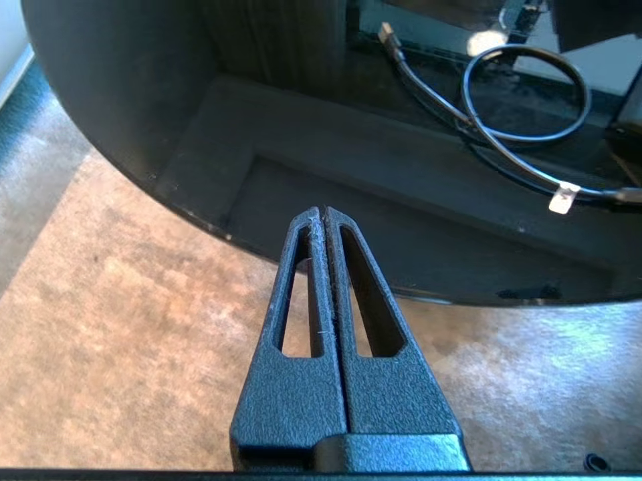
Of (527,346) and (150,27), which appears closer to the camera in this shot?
(150,27)

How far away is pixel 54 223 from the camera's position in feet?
2.588

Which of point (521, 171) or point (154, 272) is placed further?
point (154, 272)

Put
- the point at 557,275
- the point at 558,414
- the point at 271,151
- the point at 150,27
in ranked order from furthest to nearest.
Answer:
the point at 558,414
the point at 150,27
the point at 271,151
the point at 557,275

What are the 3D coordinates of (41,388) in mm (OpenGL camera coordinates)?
(-474, -252, -674)

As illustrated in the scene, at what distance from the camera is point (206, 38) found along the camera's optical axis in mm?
358

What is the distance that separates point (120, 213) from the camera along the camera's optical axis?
78.6cm

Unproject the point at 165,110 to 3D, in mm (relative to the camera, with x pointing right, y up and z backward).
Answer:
(-126, 105, -335)

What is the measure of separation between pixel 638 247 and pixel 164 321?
2.144 feet

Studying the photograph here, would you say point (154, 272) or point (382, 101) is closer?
point (382, 101)

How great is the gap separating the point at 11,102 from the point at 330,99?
0.921m

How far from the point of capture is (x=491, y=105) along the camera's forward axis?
1.077 feet

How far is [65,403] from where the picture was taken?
66.5 cm

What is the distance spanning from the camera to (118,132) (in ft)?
1.078

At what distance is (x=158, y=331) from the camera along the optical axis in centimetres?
71.0

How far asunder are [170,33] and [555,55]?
31.1cm

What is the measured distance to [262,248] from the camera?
0.962 ft

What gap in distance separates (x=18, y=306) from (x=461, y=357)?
78.0 centimetres

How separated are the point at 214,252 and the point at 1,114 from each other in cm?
62.0

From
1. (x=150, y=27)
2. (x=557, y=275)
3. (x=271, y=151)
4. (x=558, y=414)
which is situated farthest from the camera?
(x=558, y=414)

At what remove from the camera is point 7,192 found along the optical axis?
816mm

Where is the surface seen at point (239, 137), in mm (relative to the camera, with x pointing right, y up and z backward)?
(-63, 80, -325)

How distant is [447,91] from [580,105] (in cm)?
9.5
